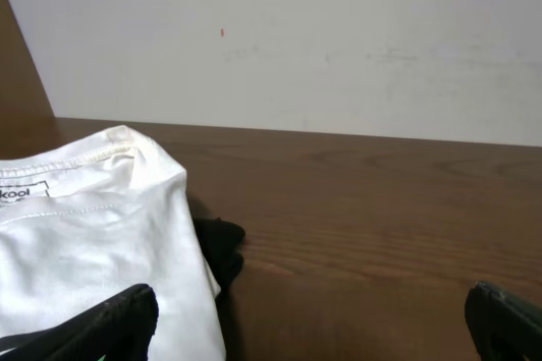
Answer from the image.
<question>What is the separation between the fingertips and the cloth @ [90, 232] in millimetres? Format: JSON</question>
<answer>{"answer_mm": 184}</answer>
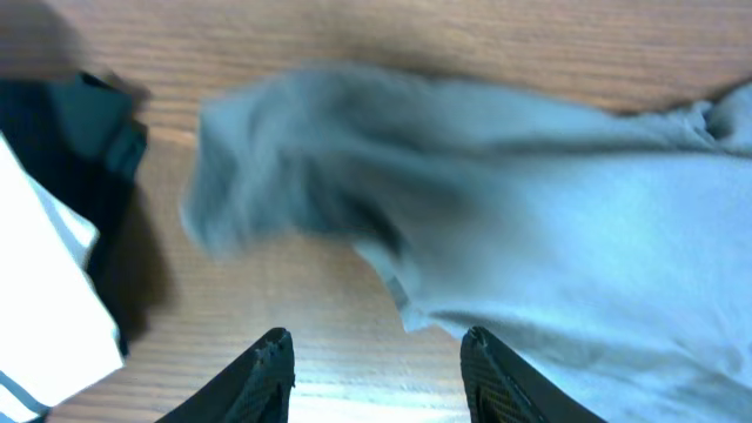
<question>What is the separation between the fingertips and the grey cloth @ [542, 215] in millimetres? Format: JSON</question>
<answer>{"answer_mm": 207}</answer>
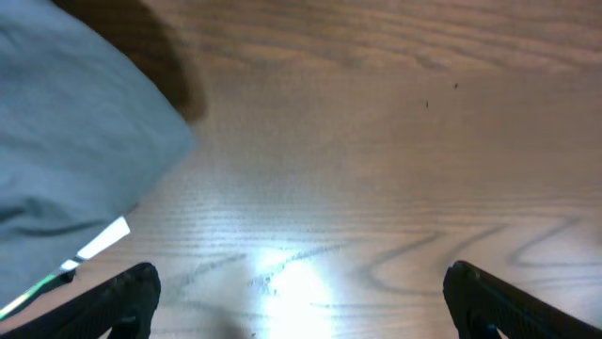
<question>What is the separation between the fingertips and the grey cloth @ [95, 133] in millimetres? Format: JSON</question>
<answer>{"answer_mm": 153}</answer>
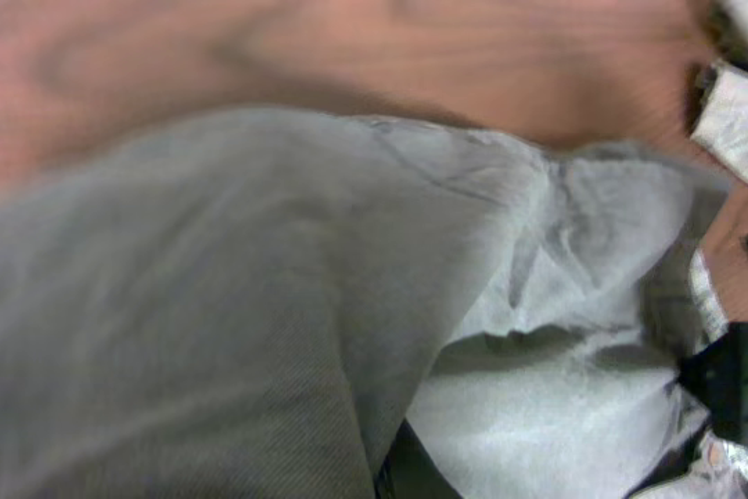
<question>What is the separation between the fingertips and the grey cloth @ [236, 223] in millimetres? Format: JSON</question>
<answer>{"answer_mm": 161}</answer>
